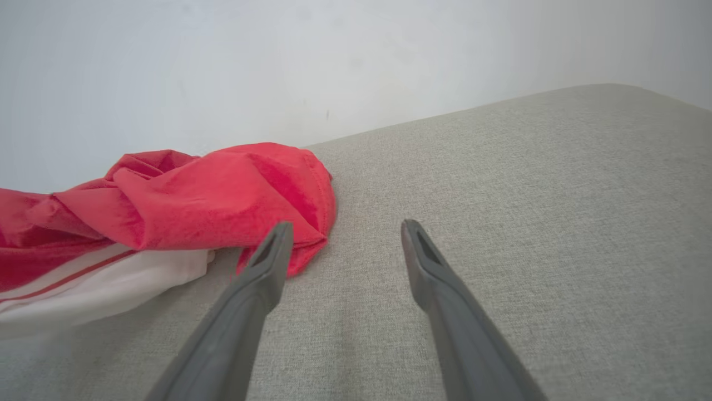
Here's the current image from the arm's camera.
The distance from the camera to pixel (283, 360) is 158 mm.
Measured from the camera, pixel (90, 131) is 600 mm away.
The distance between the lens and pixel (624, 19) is 424 mm.
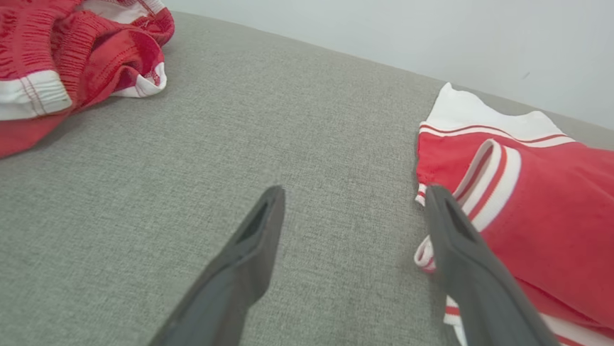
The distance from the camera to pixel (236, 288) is 75 mm.
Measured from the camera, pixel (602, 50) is 490 mm away.
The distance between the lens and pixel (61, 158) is 217 mm.
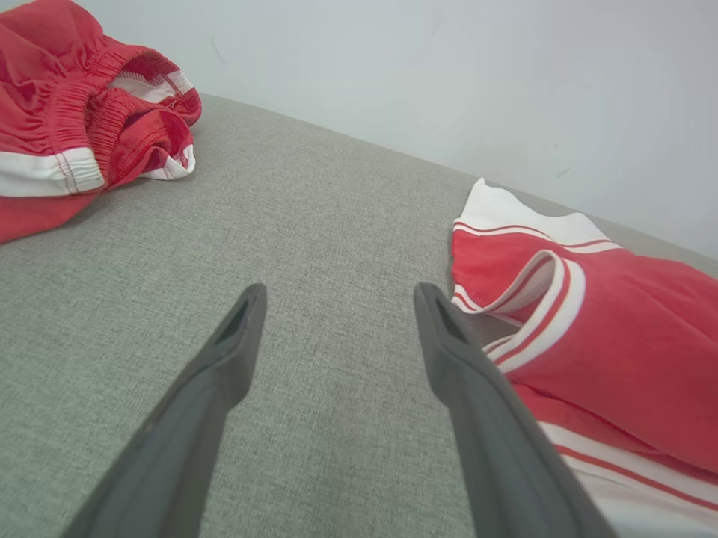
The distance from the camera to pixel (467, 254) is 253 mm.
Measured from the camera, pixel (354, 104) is 577 mm away.
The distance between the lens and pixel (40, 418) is 130 mm.
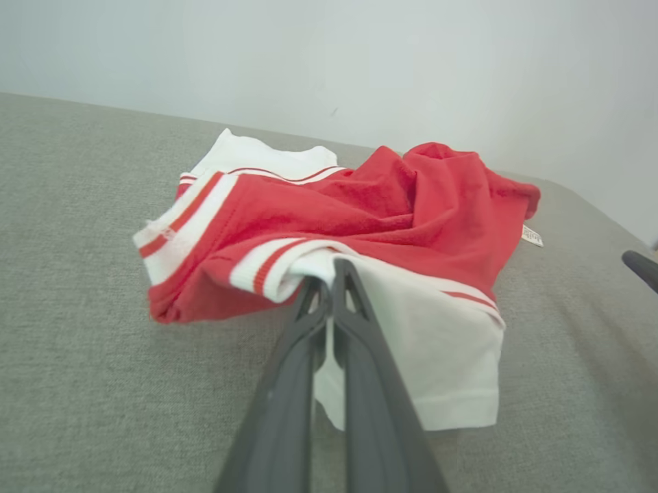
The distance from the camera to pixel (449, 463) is 167 mm.
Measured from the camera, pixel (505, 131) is 706 mm away.
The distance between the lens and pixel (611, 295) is 324 mm.
